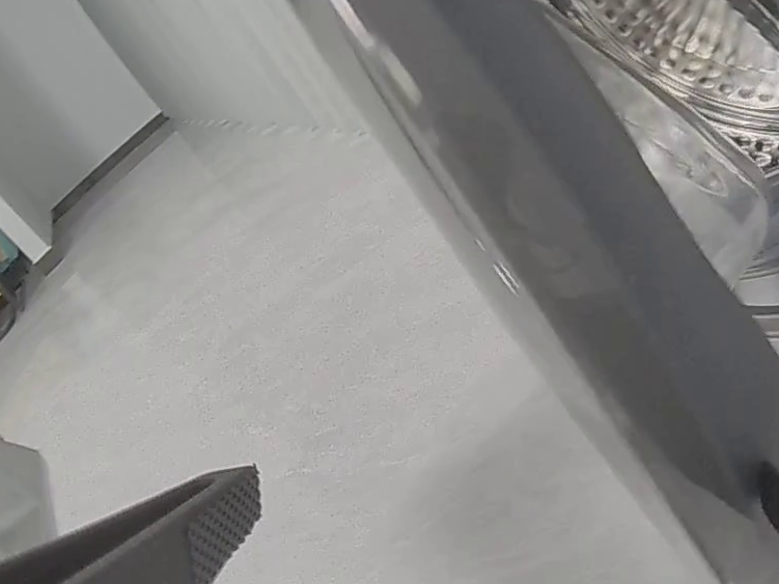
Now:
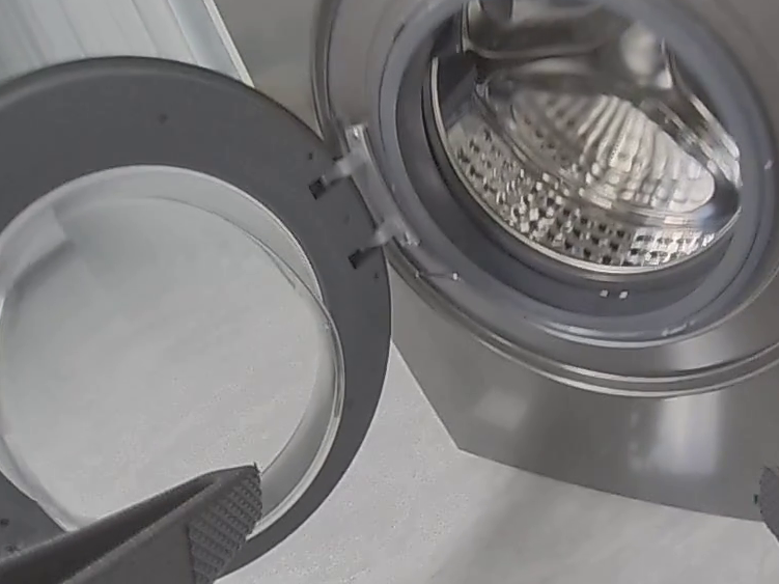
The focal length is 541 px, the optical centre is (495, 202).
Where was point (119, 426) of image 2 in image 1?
[210, 302]
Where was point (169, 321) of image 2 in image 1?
[257, 196]
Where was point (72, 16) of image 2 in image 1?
out of view
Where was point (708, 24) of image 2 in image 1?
out of view
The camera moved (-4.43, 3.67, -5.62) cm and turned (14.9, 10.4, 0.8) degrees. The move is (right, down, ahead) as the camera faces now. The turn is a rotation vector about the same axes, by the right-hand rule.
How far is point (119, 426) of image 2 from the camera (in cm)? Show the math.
Match in image 1: (210, 302)
Lens distortion: too large to triangulate
Depth by eye ~ 112.9 cm
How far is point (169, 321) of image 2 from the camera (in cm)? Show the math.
Match in image 1: (257, 196)
Lens distortion: too large to triangulate
Depth by eye ~ 156.0 cm
